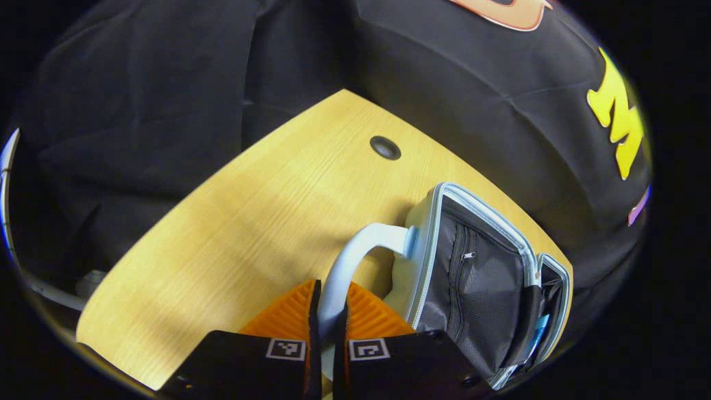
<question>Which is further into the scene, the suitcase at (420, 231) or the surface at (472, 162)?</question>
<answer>Farther: the surface at (472, 162)</answer>
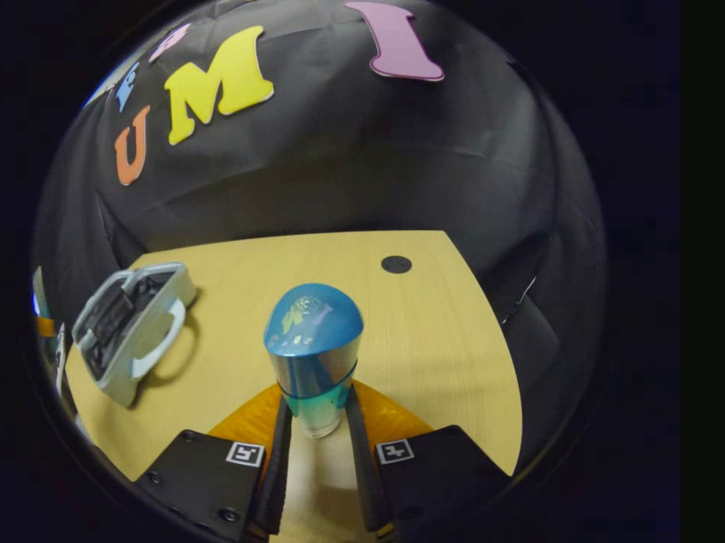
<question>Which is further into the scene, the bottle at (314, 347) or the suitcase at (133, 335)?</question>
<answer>Farther: the suitcase</answer>
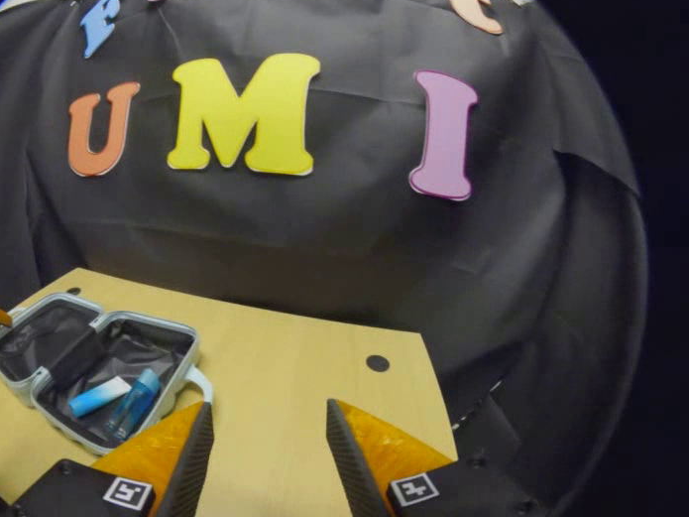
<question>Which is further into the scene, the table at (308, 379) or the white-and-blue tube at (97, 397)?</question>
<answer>Farther: the table</answer>
